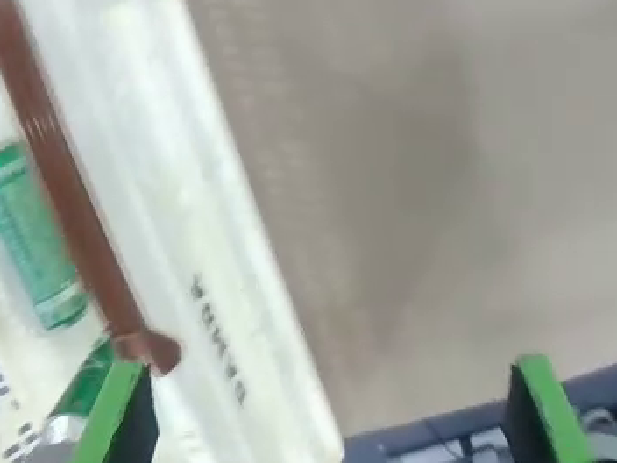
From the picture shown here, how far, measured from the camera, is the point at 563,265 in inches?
16.39

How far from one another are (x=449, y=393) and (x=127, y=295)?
0.32 metres

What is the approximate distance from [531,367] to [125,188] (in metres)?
0.16

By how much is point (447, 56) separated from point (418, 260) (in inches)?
5.34

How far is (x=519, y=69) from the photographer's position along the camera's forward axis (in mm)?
368

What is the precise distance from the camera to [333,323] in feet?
1.46

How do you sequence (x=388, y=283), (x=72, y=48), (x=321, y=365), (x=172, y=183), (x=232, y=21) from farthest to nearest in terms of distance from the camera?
(x=321, y=365), (x=388, y=283), (x=232, y=21), (x=172, y=183), (x=72, y=48)

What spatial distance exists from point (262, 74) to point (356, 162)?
8.1 centimetres

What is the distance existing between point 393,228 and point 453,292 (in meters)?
0.06

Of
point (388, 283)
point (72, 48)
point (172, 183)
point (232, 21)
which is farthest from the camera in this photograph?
point (388, 283)

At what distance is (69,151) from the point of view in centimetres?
19.6

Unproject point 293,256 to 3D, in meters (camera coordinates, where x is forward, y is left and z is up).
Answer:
(0.427, 0.010, -0.017)

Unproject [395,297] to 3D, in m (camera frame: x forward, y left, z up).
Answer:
(0.434, -0.060, -0.045)

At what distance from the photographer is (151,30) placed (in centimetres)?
29.5

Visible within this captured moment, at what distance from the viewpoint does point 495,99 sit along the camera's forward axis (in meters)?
0.38

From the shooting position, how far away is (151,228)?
24.9 cm

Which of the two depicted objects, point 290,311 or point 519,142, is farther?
point 290,311

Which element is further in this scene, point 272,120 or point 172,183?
point 272,120

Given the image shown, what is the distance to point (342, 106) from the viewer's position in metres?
0.39

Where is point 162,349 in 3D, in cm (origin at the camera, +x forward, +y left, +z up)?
(22.8, 5.4, -4.4)

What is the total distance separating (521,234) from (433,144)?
8.7cm

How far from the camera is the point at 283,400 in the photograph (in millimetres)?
391

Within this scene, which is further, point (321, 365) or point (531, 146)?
point (321, 365)
